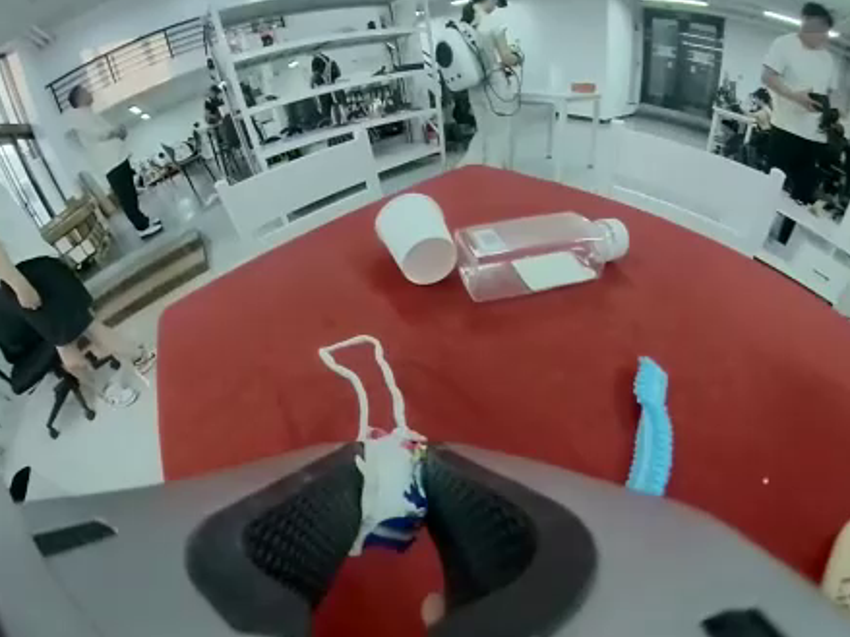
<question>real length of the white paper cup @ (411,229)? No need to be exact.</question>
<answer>I make the white paper cup @ (411,229) about 9 centimetres.</answer>
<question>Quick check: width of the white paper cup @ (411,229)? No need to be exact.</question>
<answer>Best guess: 6 centimetres.</answer>
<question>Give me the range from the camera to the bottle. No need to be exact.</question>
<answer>I'd say 23 centimetres.</answer>
